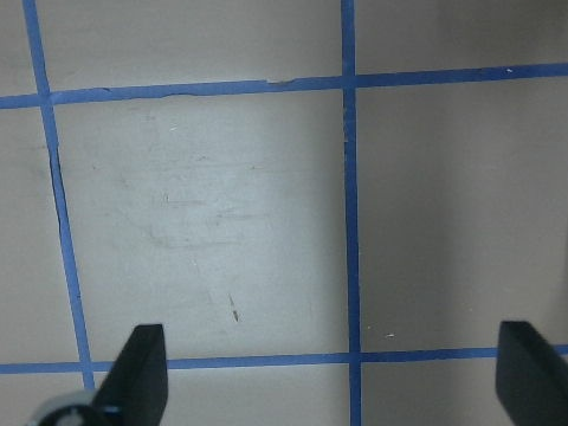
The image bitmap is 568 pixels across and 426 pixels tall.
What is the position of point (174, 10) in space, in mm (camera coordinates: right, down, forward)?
(-83, -153, 415)

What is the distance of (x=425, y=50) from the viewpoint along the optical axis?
1.366ft

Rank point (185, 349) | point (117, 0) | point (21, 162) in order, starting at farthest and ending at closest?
point (185, 349), point (21, 162), point (117, 0)

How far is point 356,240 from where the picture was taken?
45.9cm

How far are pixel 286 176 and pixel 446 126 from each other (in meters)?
0.132

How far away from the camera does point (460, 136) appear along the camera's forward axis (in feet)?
1.421

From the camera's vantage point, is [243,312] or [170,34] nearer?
[170,34]

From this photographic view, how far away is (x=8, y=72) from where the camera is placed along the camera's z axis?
0.432 m

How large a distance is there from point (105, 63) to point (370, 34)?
8.07 inches

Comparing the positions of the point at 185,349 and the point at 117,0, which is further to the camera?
the point at 185,349

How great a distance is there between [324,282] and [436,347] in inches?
4.50

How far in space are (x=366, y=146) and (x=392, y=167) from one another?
0.090 ft

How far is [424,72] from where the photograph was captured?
1.381ft

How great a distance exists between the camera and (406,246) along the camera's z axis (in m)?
0.459

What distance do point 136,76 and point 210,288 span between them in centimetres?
18.4

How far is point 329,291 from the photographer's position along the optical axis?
47.2 cm

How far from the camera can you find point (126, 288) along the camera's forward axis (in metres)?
0.478

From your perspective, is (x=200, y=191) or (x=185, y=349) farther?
(x=185, y=349)

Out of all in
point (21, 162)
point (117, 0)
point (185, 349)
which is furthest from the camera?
point (185, 349)

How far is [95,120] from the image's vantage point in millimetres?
440

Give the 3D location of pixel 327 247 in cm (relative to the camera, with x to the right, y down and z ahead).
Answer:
(3.6, 2.9, 46.1)

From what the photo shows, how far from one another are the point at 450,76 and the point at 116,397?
379mm

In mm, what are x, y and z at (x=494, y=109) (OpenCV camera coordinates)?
(164, -81, 426)
